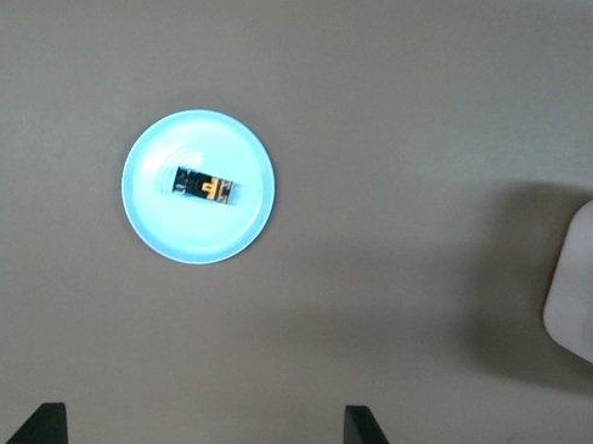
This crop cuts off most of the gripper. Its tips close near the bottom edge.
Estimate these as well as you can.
In which direction and by how much should the end effector translate sideways to align with the light blue plate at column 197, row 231? Round it. Reply in plain English.
=> To line the gripper up with the light blue plate, it needs to move 4 centimeters to the left.
how far forward must the claw go to be level with the light blue plate
Round it. Reply in plain English.
=> The remaining forward travel before the fingers are even with the light blue plate is 43 centimeters.
